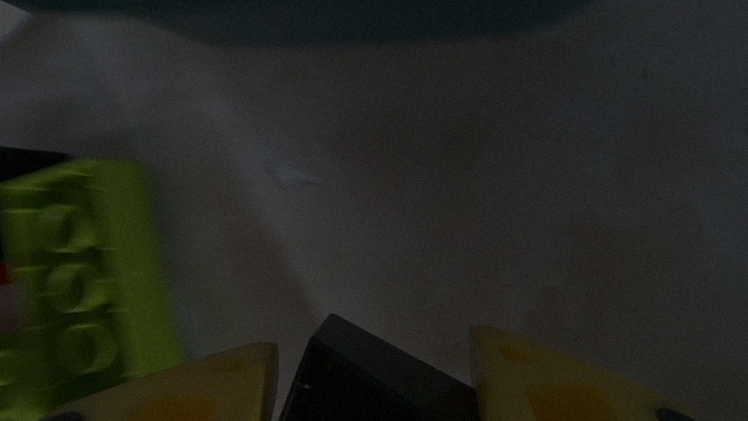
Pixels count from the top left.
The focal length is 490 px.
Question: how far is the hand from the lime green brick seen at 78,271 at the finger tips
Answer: around 8.1 cm

